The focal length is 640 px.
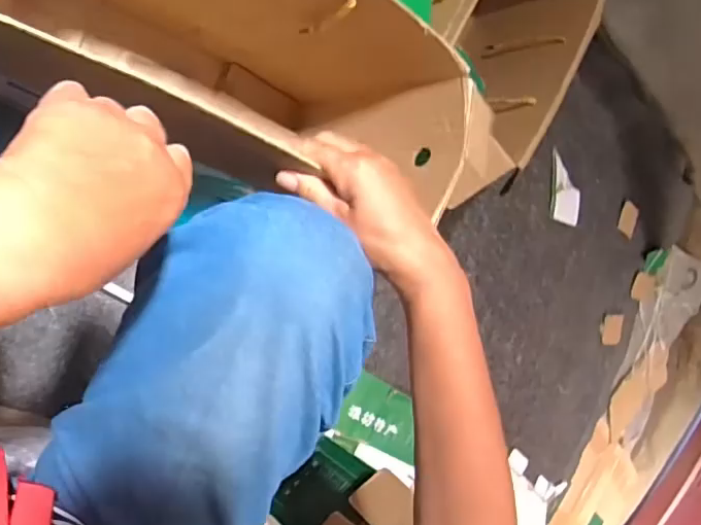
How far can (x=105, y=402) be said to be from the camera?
0.38 metres

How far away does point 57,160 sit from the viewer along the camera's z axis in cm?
20.3

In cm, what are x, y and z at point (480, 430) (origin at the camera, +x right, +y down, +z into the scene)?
(8.5, 9.7, 37.9)

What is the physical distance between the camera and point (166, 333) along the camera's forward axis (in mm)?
350

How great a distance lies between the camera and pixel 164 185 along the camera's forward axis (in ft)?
0.80

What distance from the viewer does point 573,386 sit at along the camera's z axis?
1.27m

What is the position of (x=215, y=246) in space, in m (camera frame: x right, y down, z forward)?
(-0.075, -0.009, 0.348)

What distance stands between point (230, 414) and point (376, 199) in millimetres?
163

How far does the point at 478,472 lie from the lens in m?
0.37

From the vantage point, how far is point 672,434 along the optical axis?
67.70 inches

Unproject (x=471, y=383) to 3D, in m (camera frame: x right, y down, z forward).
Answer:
(0.078, 0.070, 0.387)

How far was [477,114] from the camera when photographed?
0.52 meters

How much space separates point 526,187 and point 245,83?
1.977ft

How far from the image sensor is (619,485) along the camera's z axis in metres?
1.52
